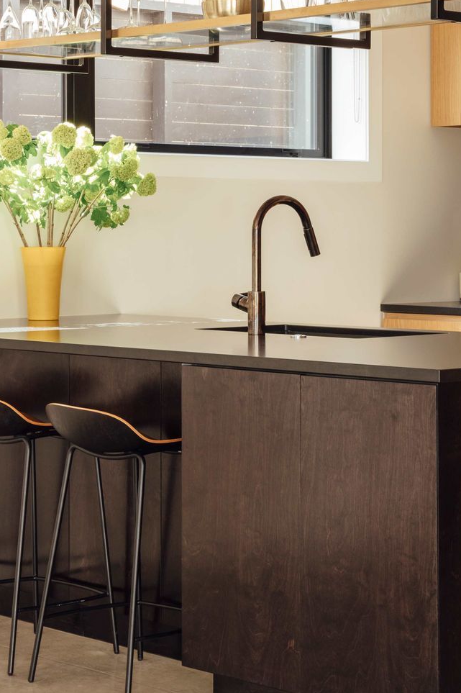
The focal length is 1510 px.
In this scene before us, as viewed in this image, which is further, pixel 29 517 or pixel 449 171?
pixel 449 171

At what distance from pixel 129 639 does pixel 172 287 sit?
7.70 ft

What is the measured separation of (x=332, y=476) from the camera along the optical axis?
142 inches

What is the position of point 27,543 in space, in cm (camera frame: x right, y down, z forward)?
(-65, 63, 492)

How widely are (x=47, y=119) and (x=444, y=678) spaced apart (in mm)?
3149

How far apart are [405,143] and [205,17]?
2.73m

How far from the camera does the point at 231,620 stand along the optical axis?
3.86 meters

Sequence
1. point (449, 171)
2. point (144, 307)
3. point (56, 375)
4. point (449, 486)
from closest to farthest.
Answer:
point (449, 486) → point (56, 375) → point (144, 307) → point (449, 171)

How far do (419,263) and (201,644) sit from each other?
352cm

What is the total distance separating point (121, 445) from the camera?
4.05 metres

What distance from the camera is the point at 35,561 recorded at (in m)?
4.86

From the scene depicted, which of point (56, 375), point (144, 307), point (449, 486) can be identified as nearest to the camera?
point (449, 486)

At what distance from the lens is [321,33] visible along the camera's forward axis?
430 centimetres

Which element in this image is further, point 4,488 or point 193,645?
point 4,488

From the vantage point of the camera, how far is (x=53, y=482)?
190 inches

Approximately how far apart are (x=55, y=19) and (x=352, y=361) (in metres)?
1.86

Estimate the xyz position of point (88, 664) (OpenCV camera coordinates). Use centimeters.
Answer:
(-41, 92, 448)

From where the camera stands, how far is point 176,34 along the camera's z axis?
4561 millimetres

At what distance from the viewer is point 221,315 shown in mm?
6392

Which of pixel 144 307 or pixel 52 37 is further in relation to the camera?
pixel 144 307

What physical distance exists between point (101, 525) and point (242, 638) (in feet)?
2.92

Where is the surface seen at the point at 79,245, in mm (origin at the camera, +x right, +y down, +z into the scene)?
(-579, -388, 5778)

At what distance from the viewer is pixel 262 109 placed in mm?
6718
